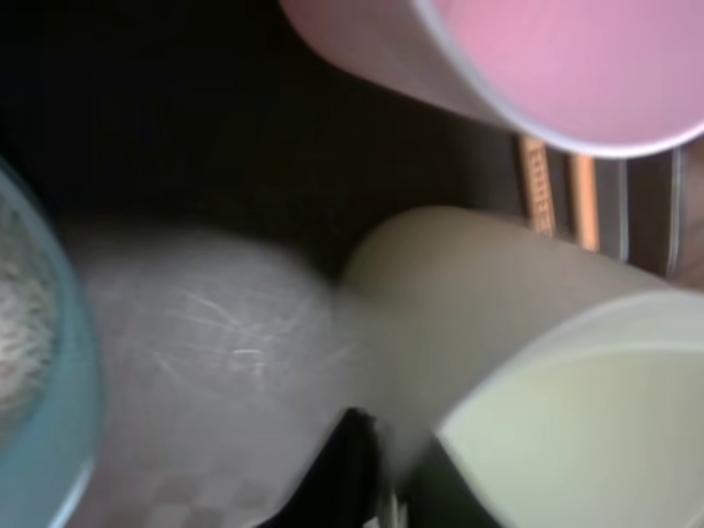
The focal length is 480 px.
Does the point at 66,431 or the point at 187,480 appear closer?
the point at 66,431

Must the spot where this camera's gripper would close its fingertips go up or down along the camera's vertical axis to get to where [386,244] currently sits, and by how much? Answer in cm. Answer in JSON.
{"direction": "up", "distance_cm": 4.0}

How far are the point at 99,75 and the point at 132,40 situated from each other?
0.01 meters

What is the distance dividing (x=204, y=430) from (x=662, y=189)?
186 mm

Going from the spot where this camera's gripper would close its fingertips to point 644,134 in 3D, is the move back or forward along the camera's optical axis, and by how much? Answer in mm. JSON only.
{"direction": "back", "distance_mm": 34}

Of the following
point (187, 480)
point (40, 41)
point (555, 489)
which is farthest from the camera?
point (187, 480)

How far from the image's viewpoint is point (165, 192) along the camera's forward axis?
12.2 cm

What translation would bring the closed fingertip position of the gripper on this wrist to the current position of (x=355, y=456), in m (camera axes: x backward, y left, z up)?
(0.021, 0.004, 0.004)

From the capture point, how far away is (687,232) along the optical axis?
0.683 feet

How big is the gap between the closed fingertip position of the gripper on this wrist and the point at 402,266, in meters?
0.06

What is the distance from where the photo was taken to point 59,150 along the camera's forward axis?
0.11m

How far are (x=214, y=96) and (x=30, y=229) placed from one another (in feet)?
0.17

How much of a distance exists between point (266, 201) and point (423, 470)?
86 millimetres

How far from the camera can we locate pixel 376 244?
0.15 meters

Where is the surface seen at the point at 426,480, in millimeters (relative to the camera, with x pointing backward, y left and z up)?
(-65, -10, -30)

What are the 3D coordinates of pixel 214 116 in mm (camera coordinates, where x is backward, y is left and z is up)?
(-120, 34, 36)

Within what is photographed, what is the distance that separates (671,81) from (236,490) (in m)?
0.16

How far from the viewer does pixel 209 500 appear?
6.24 inches

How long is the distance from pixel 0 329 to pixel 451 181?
4.93 inches

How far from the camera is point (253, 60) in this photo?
118 mm

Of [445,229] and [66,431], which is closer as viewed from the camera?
[66,431]

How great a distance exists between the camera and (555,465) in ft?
0.42

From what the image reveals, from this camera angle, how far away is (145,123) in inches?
4.52

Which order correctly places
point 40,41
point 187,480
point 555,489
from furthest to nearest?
point 187,480 > point 555,489 > point 40,41

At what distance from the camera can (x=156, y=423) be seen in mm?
142

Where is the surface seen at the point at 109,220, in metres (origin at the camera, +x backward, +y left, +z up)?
(-0.119, 0.059, 0.011)
